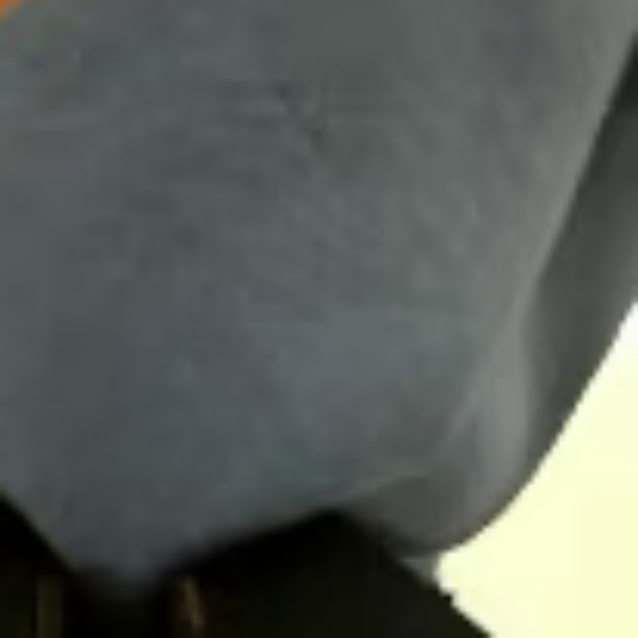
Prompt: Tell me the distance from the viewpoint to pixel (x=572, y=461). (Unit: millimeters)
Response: Maybe 714 mm.

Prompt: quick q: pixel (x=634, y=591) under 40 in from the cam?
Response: Yes

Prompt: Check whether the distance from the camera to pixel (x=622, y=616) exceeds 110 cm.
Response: No

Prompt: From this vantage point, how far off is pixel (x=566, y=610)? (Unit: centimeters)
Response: 68.7 cm or so.

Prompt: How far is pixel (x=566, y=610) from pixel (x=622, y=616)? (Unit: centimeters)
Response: Just about 2.6 cm.

